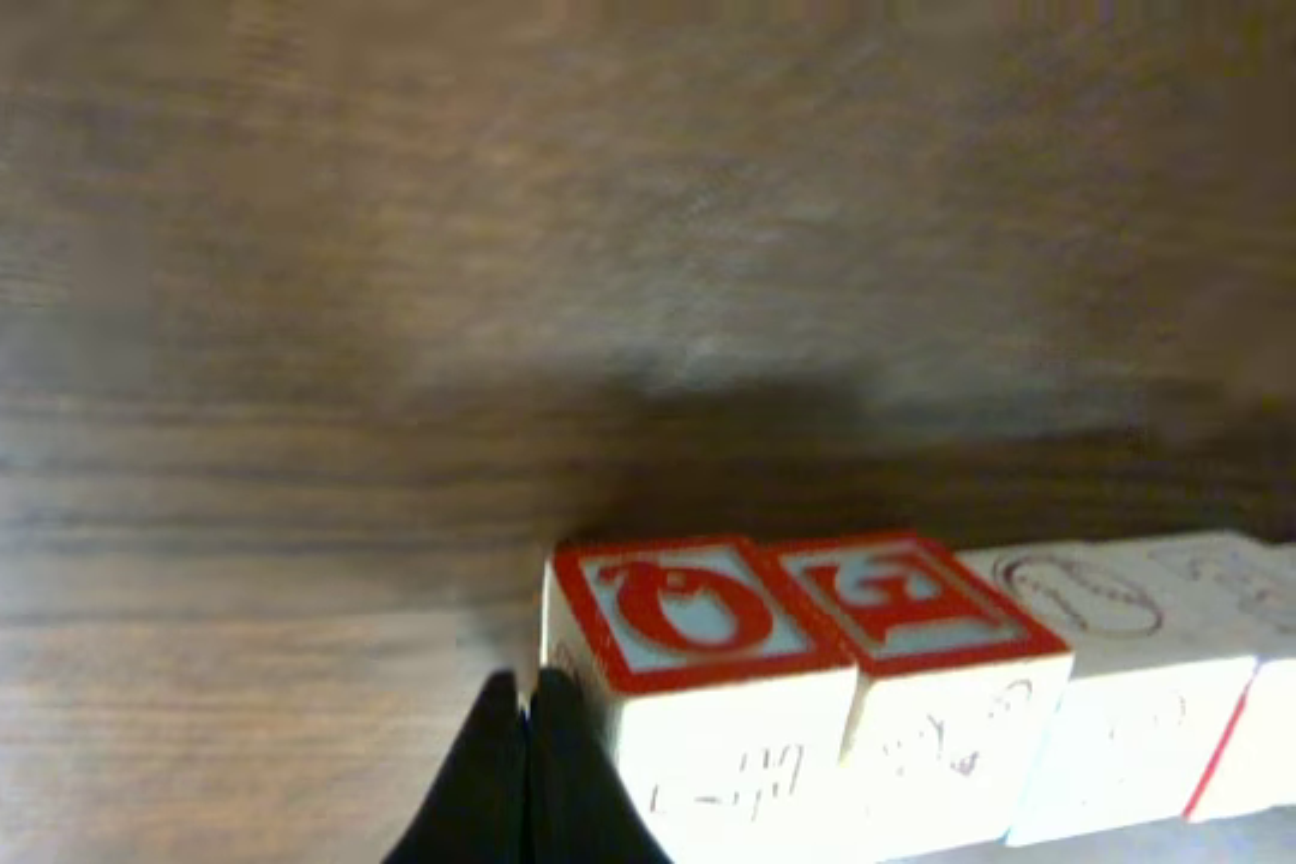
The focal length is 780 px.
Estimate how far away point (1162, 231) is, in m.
0.109
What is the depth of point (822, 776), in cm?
9.0
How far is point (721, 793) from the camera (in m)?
0.088
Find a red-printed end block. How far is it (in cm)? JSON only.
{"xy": [694, 620], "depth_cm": 9.3}
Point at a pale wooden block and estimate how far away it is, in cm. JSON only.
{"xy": [1160, 670], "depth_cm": 9.9}
